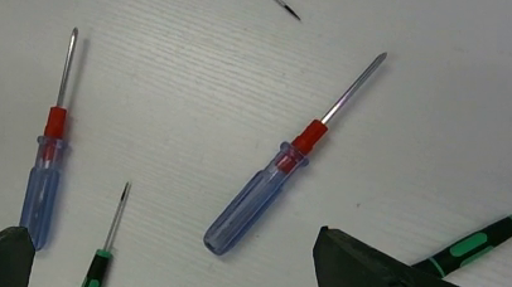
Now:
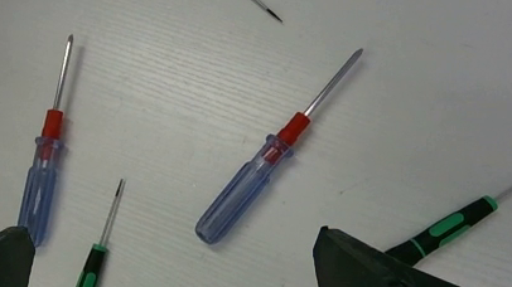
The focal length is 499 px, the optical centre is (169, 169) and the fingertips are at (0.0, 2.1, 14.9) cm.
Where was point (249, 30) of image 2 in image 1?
[264, 28]
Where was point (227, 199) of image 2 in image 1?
[238, 208]
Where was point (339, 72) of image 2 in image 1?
[361, 77]
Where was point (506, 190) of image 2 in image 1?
out of view
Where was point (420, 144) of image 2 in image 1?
[444, 156]
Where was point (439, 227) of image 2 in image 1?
[460, 247]
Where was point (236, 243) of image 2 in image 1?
[246, 254]
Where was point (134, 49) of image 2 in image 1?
[142, 44]
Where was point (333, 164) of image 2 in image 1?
[350, 175]
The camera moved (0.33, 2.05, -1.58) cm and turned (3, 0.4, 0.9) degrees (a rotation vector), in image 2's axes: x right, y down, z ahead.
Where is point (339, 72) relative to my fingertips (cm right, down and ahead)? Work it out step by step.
In image 1: (361, 77)
Lens distortion: small
Without the rotation = (361, 77) rotated by (-3, -0.4, -0.9) degrees = (354, 101)
Parallax in y = 101 − 72 = 29 px
Pixels from centre = 101 − 169 = -68 px
Depth = (focal length × move down − pixels from centre × move ahead) / parallax = (499 × 2.05 − (-68) × (-1.58)) / 29 = (1022.95 − 107.44) / 29 = 915.51 / 29 = 31.6 cm
Right of the camera = (x − centre x) × depth / focal length = (339 − 169) × 31.6 / 499 = 10.8 cm
Down from the camera = (y − centre y) × depth / focal length = (72 − 169) × 31.6 / 499 = -6.1 cm
Offset = (right, down, depth) − fingertips = (10.8, -6.1, 31.6) − (0.0, 2.1, 14.9) = (10.8, -8.2, 16.7) cm
Is that point where the fingertips would close? no
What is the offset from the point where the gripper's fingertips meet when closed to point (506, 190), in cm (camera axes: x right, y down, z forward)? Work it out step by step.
In image 1: out of view, so can't triangulate
Estimated depth ≈ 28.3 cm
Right of the camera ≈ 19.4 cm
Down from the camera ≈ 1.2 cm
Offset = (right, down, depth) − fingertips = (19.4, 1.2, 28.3) − (0.0, 2.1, 14.9) = (19.4, -0.9, 13.4) cm
Is that point where the fingertips would close? no
